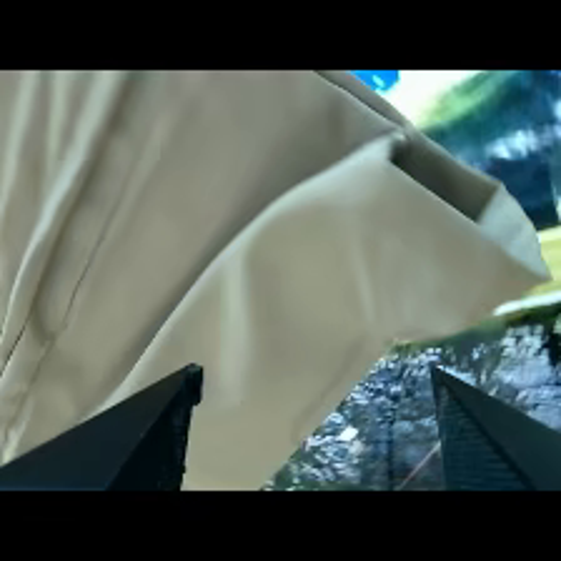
nearer the camera, pixel (517, 191) or pixel (91, 306): pixel (517, 191)
closer to viewer pixel (91, 284) vs pixel (389, 121): pixel (389, 121)
depth of pixel (311, 116) (m): 0.28
pixel (361, 454) camera depth (m): 0.39
dist pixel (311, 116) to pixel (91, 306) (m): 0.19
